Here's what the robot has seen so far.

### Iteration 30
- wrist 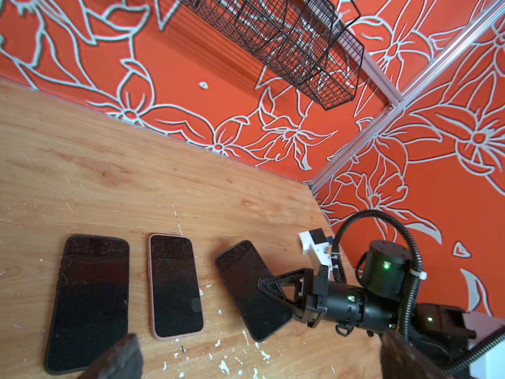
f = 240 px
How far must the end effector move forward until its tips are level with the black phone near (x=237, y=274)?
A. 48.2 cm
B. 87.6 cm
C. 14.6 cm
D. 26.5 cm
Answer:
D

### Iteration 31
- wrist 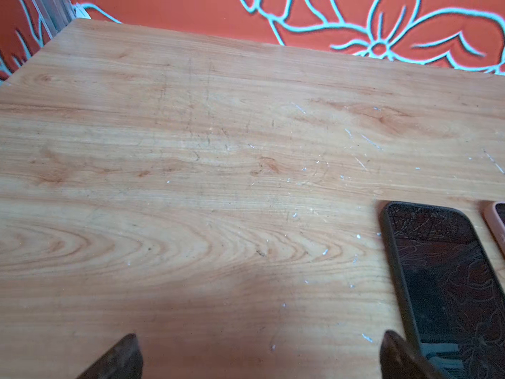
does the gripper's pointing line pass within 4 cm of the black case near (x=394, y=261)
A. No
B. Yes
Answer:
A

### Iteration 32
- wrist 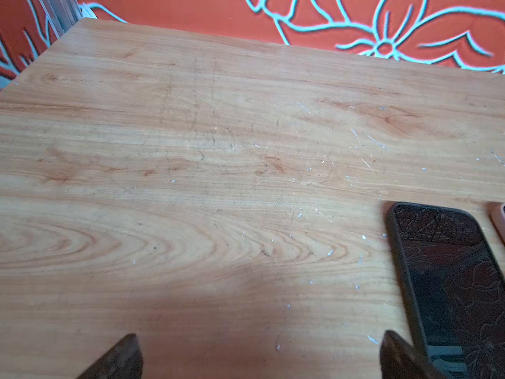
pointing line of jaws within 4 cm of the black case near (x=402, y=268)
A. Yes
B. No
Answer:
B
